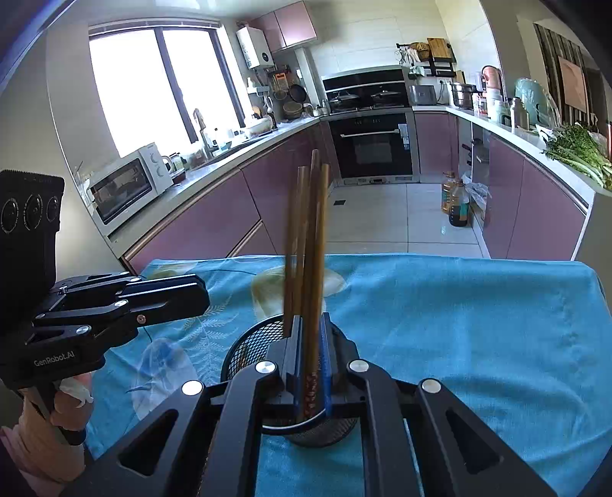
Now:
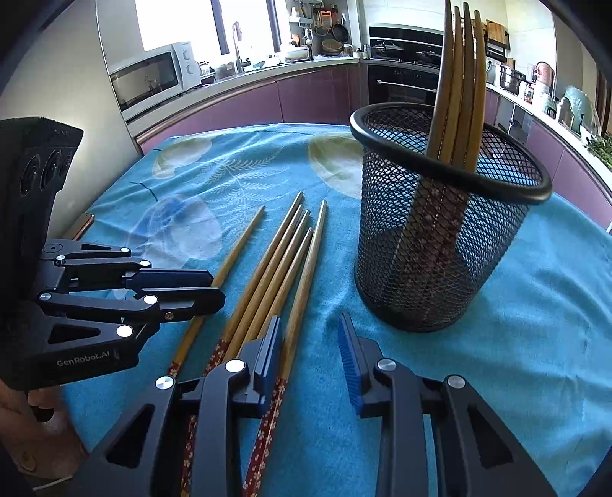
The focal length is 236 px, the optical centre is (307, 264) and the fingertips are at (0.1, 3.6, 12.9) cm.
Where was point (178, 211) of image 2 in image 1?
[168, 355]
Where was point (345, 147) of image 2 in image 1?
[279, 286]
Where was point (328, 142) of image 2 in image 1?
[265, 283]
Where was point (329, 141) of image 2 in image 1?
[267, 281]
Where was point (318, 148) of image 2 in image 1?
[258, 290]
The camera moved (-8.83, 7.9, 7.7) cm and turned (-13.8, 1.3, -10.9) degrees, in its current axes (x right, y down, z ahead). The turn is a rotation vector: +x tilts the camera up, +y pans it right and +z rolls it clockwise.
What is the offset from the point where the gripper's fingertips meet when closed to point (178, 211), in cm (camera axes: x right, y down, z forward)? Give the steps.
In image 1: (168, 355)
Lens distortion: too large to triangulate
Depth by eye ≈ 21.9 cm
Right of the camera ≈ -13.7 cm
Down from the camera ≈ -5.7 cm
From the fingertips = (right, down, depth) - fingertips = (-13.7, -5.7, 21.9) - (0.1, 3.6, 12.9) = (-13.8, -9.3, 9.0) cm
If I closed now, would that point be between the fingertips? no
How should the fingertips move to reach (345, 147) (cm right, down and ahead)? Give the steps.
In image 1: (279, 286)
Lens distortion: too large to triangulate
Depth by eye ≈ 24.7 cm
Right of the camera ≈ 4.4 cm
Down from the camera ≈ -13.6 cm
From the fingertips = (right, down, depth) - fingertips = (4.4, -13.6, 24.7) - (0.1, 3.6, 12.9) = (4.3, -17.2, 11.8) cm
If I closed now, would that point be between the fingertips? no
